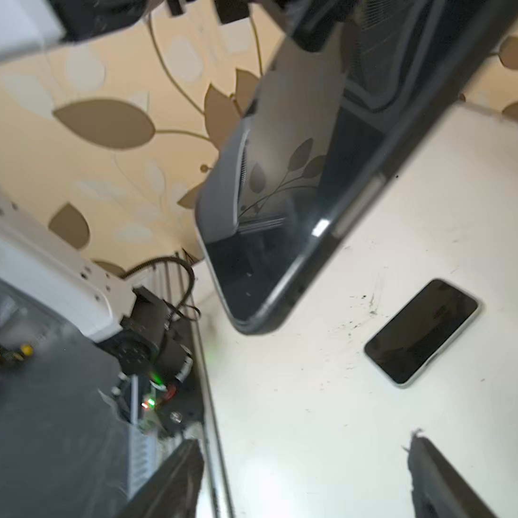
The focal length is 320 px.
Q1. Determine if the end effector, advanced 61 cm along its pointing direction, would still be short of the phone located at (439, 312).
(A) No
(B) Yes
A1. A

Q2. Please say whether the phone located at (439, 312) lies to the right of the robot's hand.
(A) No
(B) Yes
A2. B

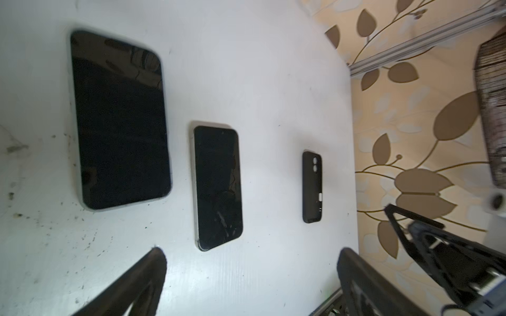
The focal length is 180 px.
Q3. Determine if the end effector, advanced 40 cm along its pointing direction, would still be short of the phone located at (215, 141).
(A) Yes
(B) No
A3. B

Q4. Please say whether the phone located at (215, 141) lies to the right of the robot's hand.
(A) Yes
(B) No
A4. B

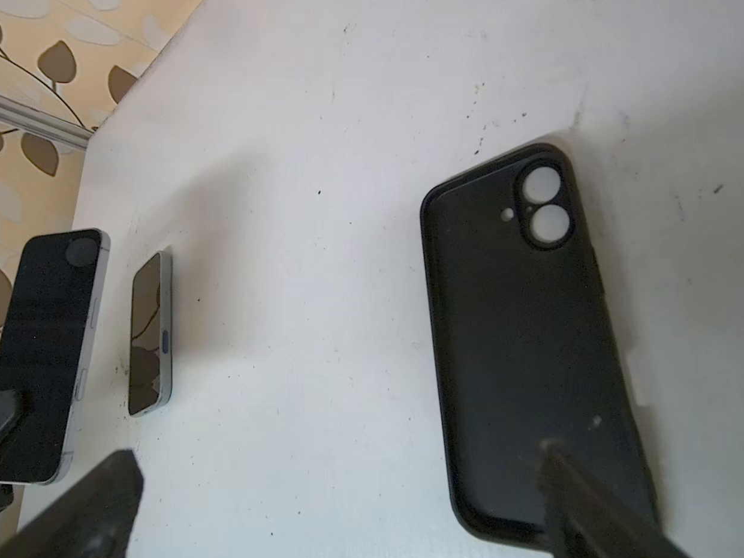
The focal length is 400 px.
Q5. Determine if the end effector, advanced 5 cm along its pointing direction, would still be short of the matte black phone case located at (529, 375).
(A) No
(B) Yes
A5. B

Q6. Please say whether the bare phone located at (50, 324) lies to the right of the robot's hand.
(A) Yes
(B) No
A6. B

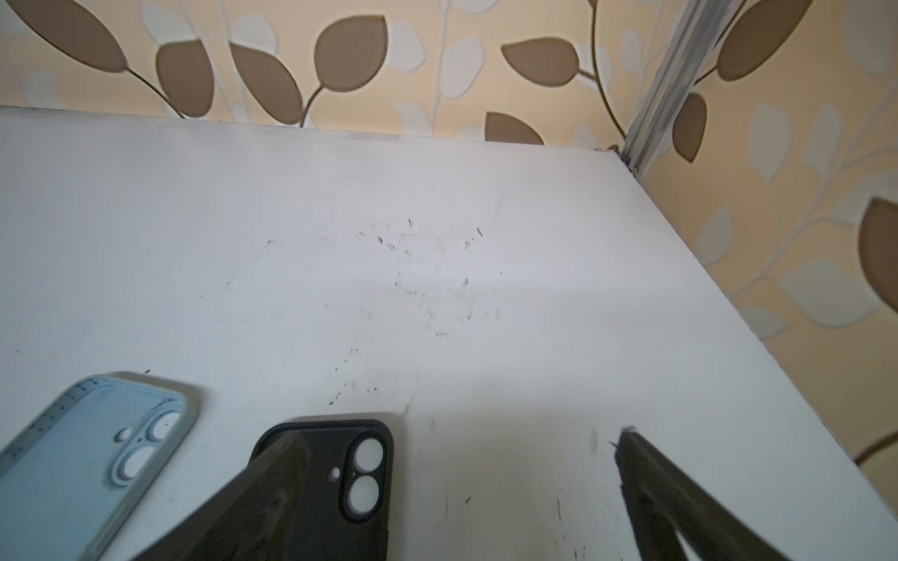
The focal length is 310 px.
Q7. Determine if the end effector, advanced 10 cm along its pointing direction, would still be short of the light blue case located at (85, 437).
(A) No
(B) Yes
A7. A

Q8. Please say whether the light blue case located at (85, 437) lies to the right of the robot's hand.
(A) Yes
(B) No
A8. B

